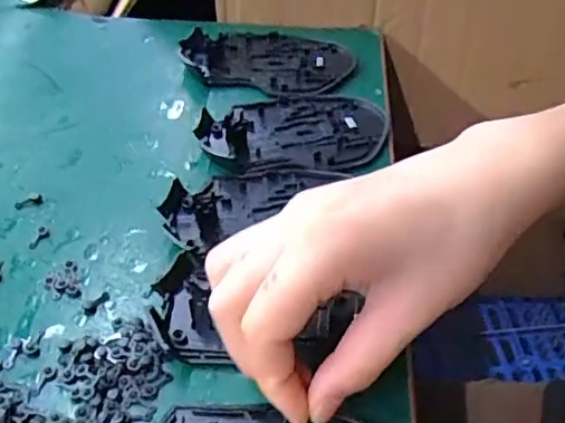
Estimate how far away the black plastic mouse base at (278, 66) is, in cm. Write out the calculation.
Endpoints: (180, 56), (356, 68)
Actual span ≈ 12.1 cm
Span in the image = √((356 − 180)² + (68 − 56)²) = 176 px
Focal length ≈ 620 px
Distance = focal length × actual span ÷ span in the image = 620 × 12.1 ÷ 176 = 42.6 cm
